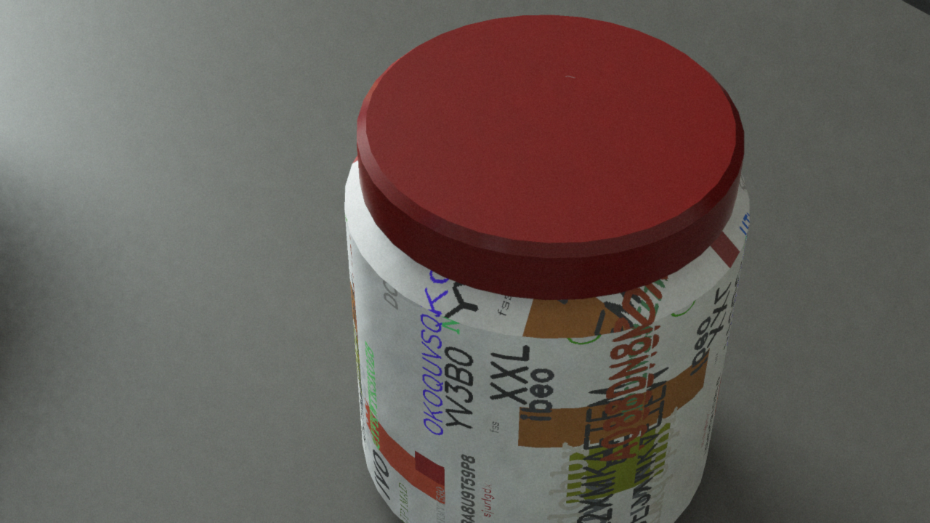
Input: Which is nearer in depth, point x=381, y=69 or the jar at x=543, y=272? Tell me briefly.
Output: It's the jar at x=543, y=272.
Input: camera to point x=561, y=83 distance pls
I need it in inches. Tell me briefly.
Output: 11.9 inches.
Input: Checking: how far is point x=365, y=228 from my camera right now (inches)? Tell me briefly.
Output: 11.6 inches.
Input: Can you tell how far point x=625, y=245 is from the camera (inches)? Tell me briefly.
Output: I'd estimate 10.5 inches.
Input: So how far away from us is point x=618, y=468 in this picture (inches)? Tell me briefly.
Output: It's roughly 12.1 inches from the lens.
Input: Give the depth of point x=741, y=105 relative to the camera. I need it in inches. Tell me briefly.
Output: Estimated at 18.4 inches.
